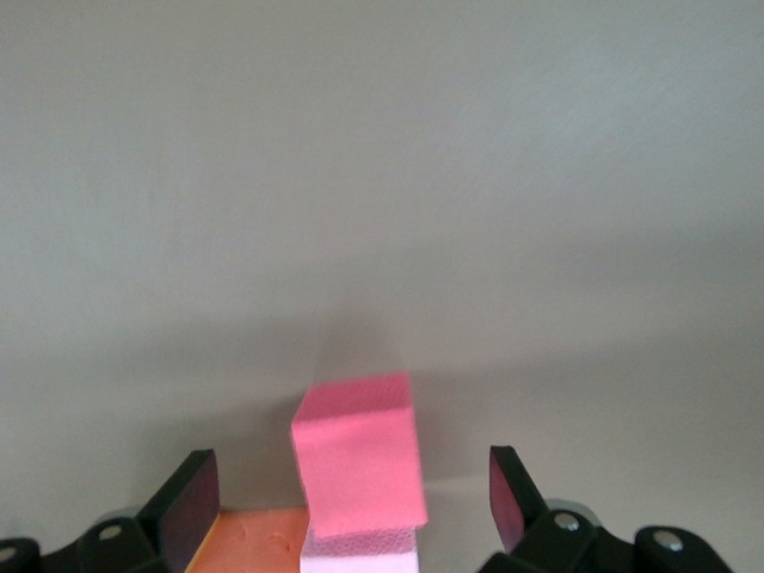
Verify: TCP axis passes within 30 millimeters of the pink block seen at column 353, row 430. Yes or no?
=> yes
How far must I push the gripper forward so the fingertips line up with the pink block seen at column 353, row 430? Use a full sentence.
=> Ignoring sideways offset, the pink block seen at column 353, row 430 is ahead of the fingertips along the approach axis by 50 millimeters.
